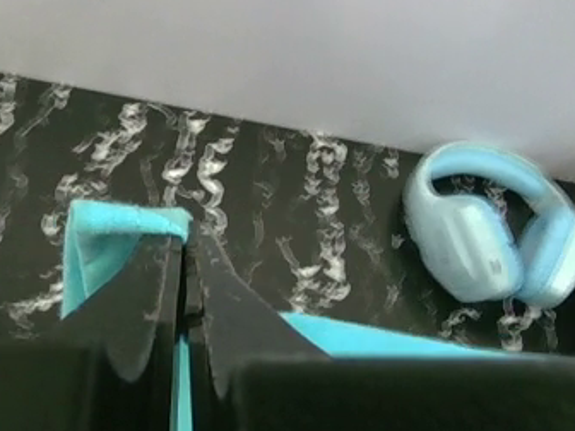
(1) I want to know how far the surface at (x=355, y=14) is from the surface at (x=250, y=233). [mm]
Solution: 256 mm or so.
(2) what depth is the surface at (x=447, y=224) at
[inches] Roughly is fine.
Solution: I'd say 28 in.
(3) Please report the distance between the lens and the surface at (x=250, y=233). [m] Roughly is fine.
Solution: Maybe 0.74 m.
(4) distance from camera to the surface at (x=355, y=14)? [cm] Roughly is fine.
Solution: Roughly 66 cm.
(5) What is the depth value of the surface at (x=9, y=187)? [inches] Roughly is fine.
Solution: 28 in.
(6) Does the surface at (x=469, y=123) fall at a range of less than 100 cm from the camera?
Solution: Yes.
